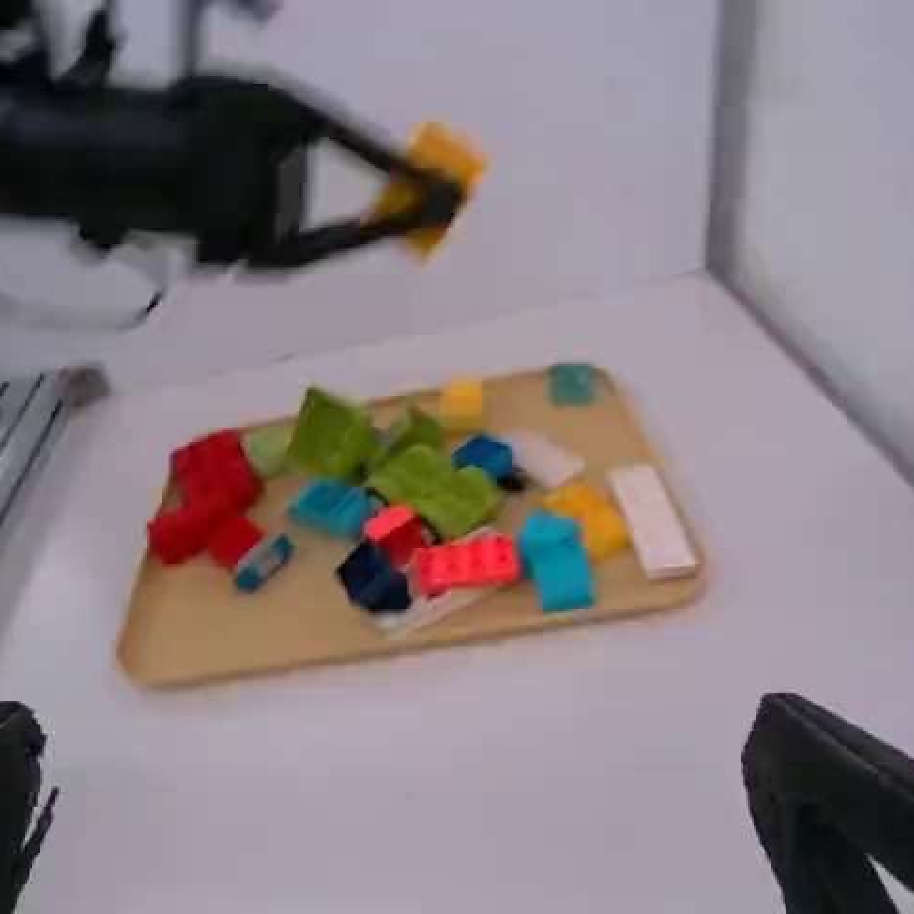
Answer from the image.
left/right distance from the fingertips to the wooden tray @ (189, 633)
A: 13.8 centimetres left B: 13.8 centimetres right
A: 13.8 centimetres left
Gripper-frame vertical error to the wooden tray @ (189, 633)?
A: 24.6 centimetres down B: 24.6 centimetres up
A: 24.6 centimetres down
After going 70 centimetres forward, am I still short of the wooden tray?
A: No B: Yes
A: No
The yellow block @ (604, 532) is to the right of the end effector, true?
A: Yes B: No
A: Yes
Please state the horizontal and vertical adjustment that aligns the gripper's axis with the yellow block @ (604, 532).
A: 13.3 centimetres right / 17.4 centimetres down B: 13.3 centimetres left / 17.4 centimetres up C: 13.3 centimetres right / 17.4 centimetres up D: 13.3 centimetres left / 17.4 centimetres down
A: 13.3 centimetres right / 17.4 centimetres down
